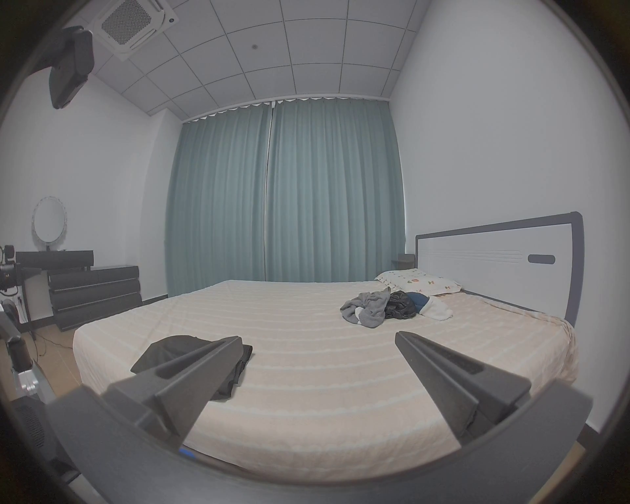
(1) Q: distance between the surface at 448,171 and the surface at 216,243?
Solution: 2.6m
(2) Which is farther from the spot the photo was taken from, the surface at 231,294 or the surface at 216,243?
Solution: the surface at 216,243
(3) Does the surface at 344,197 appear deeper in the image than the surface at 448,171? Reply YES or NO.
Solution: YES
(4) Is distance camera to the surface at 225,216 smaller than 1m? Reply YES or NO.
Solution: NO
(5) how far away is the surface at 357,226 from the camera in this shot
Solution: 1.9m
